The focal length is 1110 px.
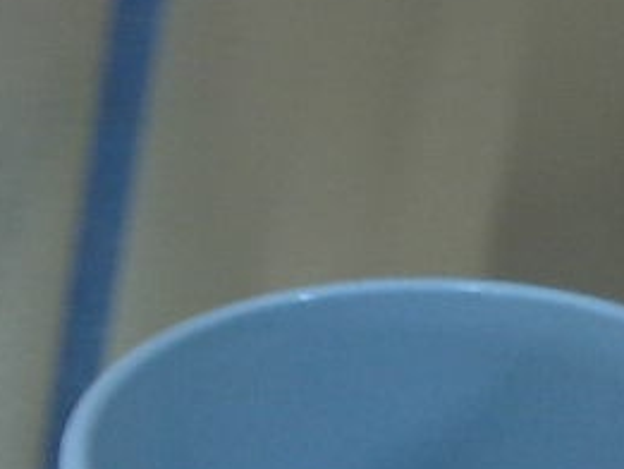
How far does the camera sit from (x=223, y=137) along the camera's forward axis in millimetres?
225

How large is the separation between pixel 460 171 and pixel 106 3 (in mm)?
78

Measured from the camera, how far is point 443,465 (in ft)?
0.55

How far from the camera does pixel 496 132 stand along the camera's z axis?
0.22 meters

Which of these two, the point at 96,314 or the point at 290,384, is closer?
the point at 290,384

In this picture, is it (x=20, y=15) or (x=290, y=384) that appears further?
(x=20, y=15)

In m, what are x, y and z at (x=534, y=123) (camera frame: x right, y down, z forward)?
(0.044, -0.022, 0.222)

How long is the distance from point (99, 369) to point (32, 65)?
0.06 metres

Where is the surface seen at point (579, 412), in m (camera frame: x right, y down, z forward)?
(0.040, 0.026, 0.163)

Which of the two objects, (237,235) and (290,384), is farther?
(237,235)

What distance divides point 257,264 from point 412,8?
60 mm

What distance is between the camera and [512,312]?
17.2cm

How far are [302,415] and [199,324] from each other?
1.04 inches

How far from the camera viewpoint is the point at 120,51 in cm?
22.3

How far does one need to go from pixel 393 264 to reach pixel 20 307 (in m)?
0.08

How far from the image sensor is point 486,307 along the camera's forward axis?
17.2cm

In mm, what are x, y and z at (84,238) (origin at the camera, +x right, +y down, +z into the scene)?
(-47, 1, 229)

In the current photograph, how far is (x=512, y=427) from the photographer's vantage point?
6.48 inches

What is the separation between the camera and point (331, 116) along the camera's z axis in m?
0.22

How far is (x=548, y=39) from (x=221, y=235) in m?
0.08

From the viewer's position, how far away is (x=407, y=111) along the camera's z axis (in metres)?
0.22
